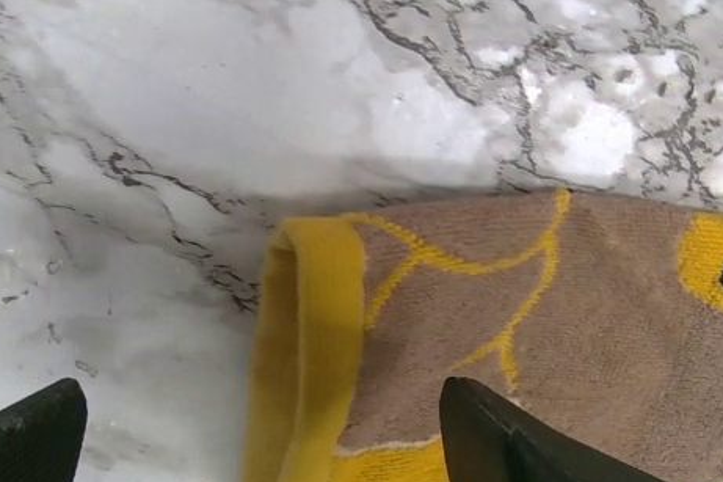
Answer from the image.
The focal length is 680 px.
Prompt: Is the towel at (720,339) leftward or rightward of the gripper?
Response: Right

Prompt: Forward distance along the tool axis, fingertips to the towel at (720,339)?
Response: 0.035 metres

